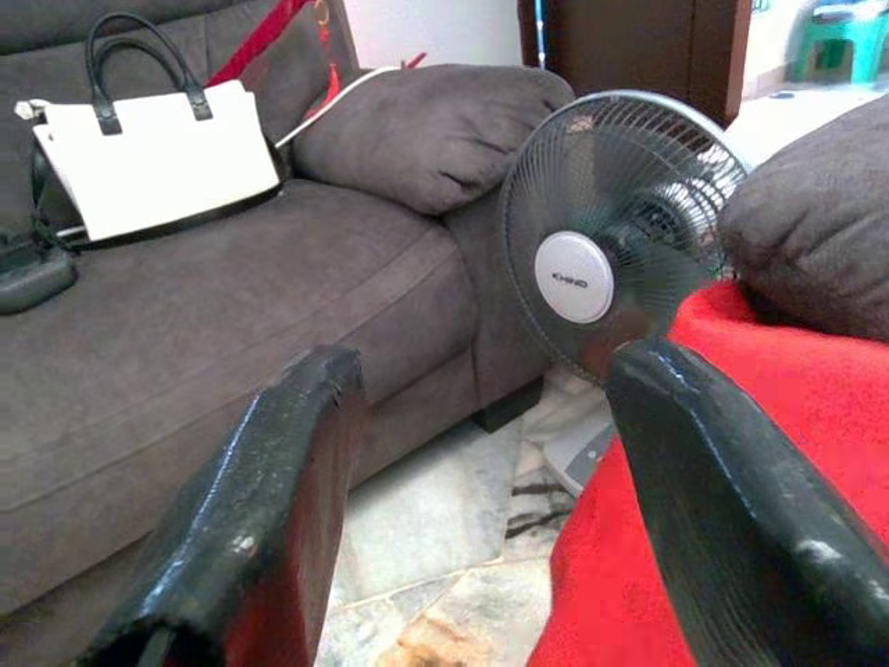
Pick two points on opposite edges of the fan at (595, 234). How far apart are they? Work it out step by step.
Actual size: about 28.4 cm
Opposite edges: (521, 301), (717, 126)
Apparent size = sqrt((717 - 521)^2 + (301 - 126)^2) = 263 px
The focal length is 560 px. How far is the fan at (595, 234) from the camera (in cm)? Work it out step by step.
Distance from the camera = focal length * actual size / apparent size = 560 * 28.4 / 263 = 60.5 cm
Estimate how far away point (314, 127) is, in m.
0.97
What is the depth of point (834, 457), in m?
0.27
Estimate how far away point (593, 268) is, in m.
0.56
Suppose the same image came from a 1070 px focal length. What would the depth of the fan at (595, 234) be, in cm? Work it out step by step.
Distance from the camera = focal length * actual size / apparent size = 1070 * 28.4 / 263 = 115.5 cm
